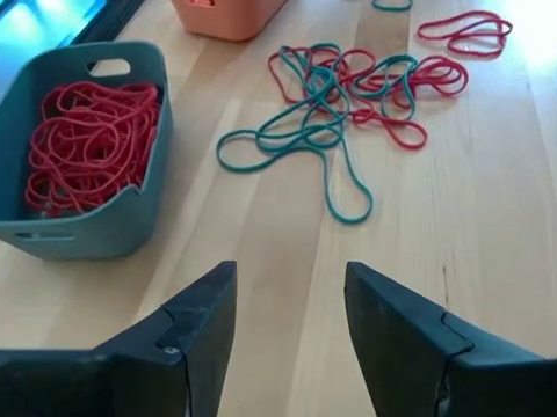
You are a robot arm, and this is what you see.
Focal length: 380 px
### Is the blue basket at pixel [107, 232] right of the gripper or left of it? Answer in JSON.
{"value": "left"}

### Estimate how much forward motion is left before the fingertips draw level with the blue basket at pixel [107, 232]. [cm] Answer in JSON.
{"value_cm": 9.1}

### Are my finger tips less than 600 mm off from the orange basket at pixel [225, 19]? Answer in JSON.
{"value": true}

